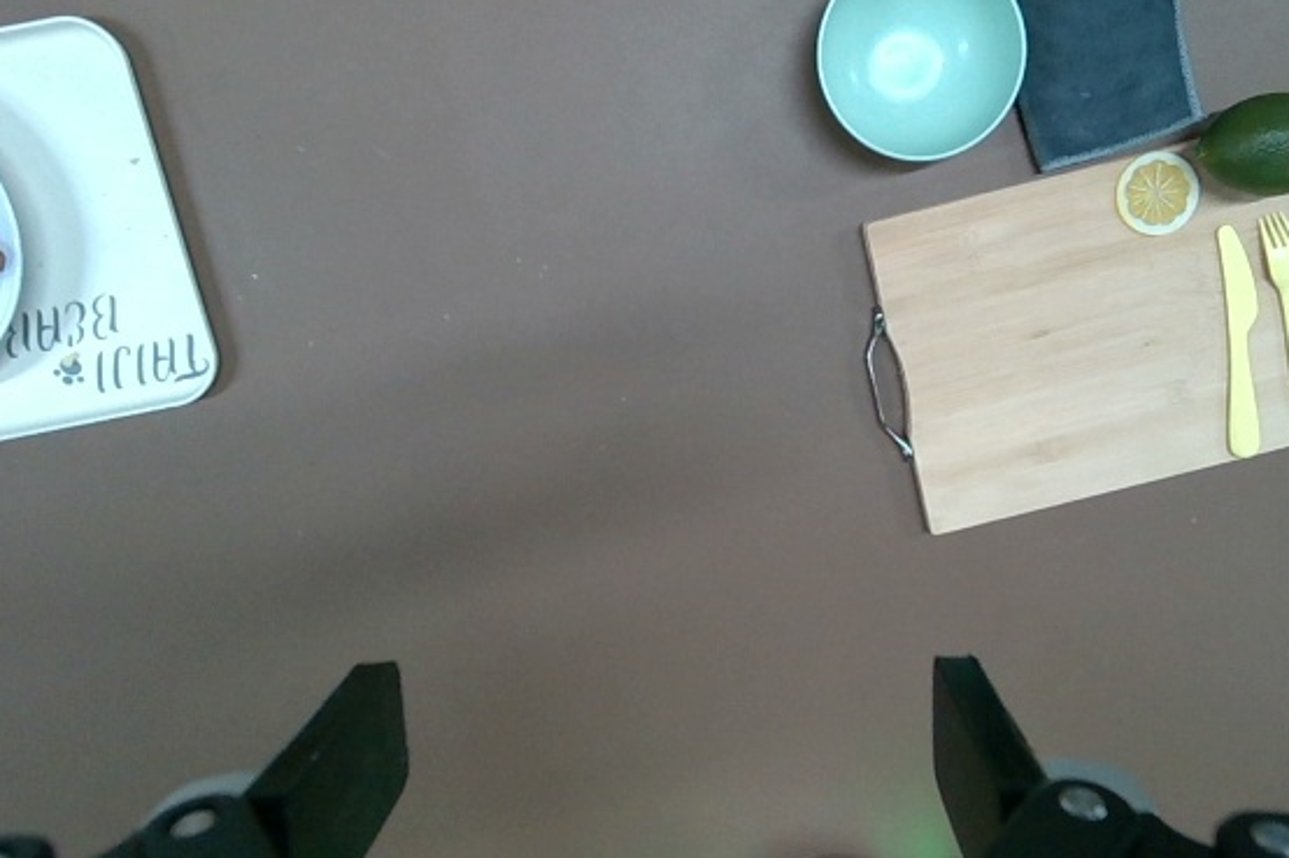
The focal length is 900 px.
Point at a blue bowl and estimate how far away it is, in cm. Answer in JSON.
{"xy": [924, 29], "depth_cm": 59.8}
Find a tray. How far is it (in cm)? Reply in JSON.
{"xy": [108, 340], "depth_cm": 62.3}
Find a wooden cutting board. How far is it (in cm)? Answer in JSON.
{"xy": [1059, 335], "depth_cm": 64.1}
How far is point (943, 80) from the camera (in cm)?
60.3
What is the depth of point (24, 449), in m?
0.64
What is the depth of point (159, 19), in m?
0.59
